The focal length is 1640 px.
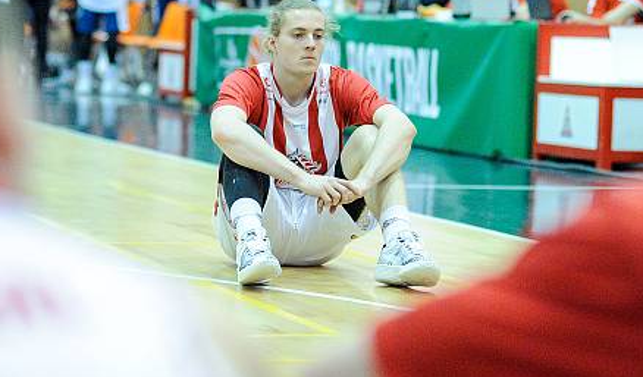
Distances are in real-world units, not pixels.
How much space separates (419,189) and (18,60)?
299 inches

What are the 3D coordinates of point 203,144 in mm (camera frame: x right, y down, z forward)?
(-804, -300, 11177)

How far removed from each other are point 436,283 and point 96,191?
2.86 meters

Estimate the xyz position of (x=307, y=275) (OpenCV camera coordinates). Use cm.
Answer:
(-5, 32, 604)

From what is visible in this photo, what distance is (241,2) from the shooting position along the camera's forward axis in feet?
56.3

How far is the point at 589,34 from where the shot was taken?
1041 centimetres

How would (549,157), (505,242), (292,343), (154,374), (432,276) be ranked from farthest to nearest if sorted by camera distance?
(549,157)
(505,242)
(432,276)
(292,343)
(154,374)

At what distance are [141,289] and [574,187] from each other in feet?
26.4

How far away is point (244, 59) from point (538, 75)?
403cm

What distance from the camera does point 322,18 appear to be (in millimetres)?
5911

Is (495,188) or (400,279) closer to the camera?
(400,279)

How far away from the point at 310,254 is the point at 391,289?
589mm

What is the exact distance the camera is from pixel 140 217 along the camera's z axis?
7273 mm

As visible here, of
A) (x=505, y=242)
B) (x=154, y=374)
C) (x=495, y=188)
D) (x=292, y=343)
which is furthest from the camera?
(x=495, y=188)

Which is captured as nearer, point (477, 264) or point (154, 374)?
point (154, 374)

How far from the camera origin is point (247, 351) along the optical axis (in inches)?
52.2

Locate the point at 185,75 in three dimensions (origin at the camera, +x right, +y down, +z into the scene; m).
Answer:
(-1.31, -1.09, 15.79)

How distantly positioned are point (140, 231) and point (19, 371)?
18.9 feet

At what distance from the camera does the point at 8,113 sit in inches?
46.3

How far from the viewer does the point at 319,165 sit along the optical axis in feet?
19.5

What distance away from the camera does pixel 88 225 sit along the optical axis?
22.6 ft

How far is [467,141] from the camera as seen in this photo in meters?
11.2

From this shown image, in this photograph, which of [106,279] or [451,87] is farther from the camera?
[451,87]
